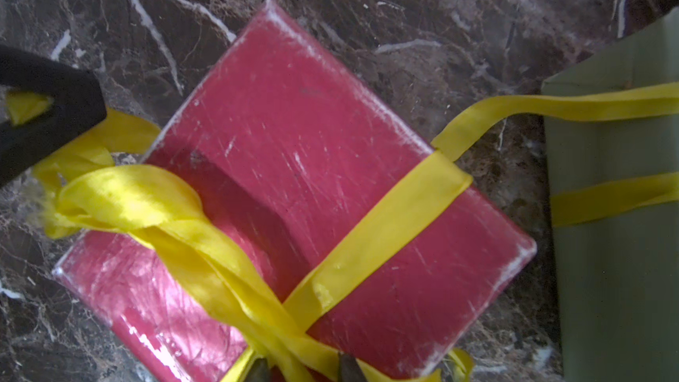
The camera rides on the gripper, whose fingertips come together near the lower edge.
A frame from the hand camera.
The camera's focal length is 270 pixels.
1. I'm trying to aim at the tied yellow bow at (135,200) — tell me the sideways and up/down shift. Answer in a sentence.
To face the tied yellow bow at (135,200) head-on, the hand should translate 0.053 m to the left and 0.056 m up.
2. How far forward of the tool tip is the tied yellow bow at (135,200), along the tool axis? Answer in a sentence.
In the gripper's forward direction, the gap from the tips to the tied yellow bow at (135,200) measures 0.013 m.
